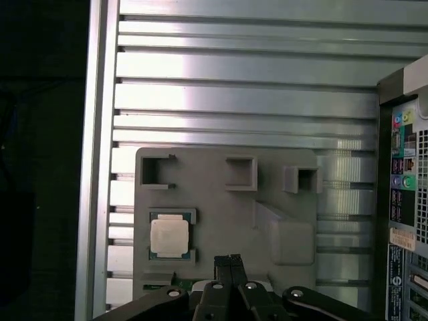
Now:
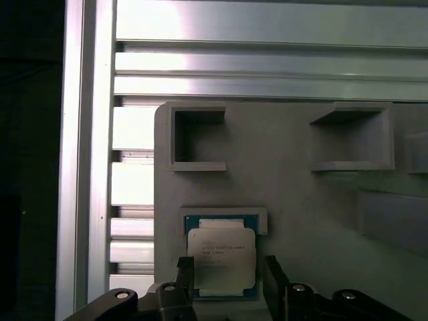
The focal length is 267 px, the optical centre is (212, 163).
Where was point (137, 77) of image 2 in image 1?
[126, 130]
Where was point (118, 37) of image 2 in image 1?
[116, 106]
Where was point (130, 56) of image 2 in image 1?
[123, 117]
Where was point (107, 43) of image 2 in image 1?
[109, 110]
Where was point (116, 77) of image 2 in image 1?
[114, 130]
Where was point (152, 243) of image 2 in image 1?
[132, 228]
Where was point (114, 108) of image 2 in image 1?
[112, 148]
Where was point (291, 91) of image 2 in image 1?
[217, 140]
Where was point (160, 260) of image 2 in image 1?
[136, 237]
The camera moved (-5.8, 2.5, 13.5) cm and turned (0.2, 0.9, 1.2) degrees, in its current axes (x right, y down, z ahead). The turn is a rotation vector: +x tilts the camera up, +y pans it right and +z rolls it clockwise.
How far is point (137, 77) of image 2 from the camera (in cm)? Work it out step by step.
In image 1: (126, 130)
Lens distortion: small
Corrected for the turn = (126, 130) rotated by (-0.2, -0.9, -1.2) degrees = (121, 133)
Shift in y = 133 - 77 = 56 px
Pixels from centre = 133 - 163 = -30 px
Depth = (focal length * move down - pixels from centre * move ahead) / shift = (267 * 2.5 - (-30) * 13.5) / 56 = (667.5 - (-405)) / 56 = 1072.5 / 56 = 19.2 cm
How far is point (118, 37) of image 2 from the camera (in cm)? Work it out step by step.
In image 1: (116, 106)
Lens distortion: small
Corrected for the turn = (116, 106) rotated by (-0.2, -0.9, -1.2) degrees = (110, 109)
Shift in y = 109 - 37 = 72 px
Pixels from centre = 109 - 163 = -54 px
Depth = (focal length * move down - pixels from centre * move ahead) / shift = (267 * 2.5 - (-54) * 13.5) / 72 = (667.5 - (-729)) / 72 = 1396.5 / 72 = 19.4 cm
